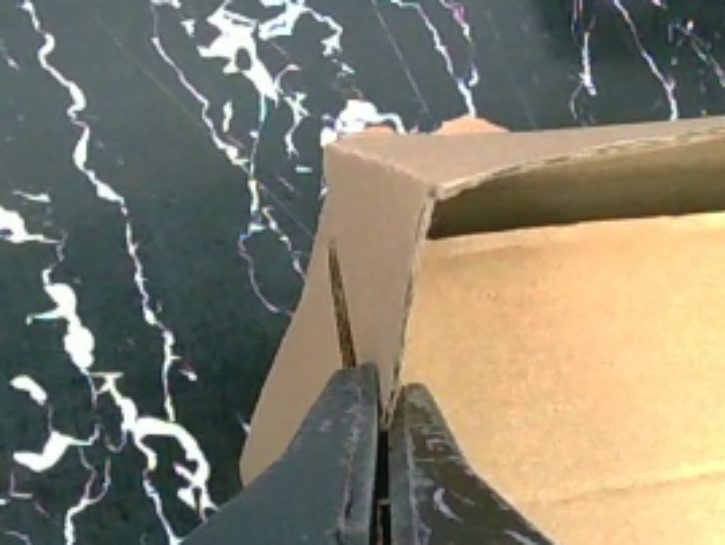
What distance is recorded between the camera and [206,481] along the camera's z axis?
32.2 cm

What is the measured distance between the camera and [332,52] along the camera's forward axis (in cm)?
37.9

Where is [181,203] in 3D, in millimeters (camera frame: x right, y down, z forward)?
(-59, -23, 351)

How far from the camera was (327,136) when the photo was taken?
368 mm

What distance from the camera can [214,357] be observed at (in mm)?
335

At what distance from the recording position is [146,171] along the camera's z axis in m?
0.35

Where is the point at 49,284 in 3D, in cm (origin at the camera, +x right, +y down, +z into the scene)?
(-9.8, 0.4, 33.5)

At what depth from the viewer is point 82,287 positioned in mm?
336

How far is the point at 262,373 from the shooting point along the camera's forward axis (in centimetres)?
33.6

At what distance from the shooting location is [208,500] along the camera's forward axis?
32.0 cm

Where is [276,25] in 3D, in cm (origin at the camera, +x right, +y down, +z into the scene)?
(-3.1, -8.9, 37.9)

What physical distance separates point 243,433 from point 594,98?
180 millimetres

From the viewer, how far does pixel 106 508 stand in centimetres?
31.5
